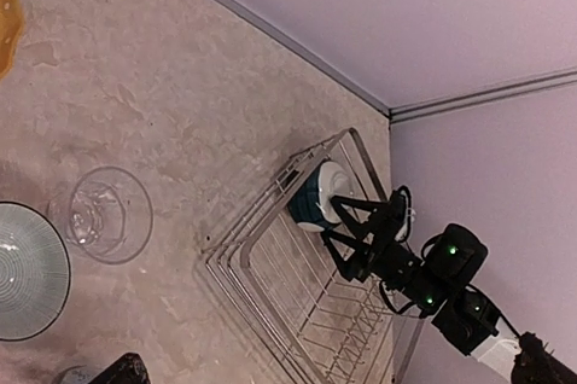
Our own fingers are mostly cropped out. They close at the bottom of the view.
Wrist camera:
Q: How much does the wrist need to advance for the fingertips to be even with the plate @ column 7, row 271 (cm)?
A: 16.1 centimeters
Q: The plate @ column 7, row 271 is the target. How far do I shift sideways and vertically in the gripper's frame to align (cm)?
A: 27.6 centimeters left / 12.3 centimeters down
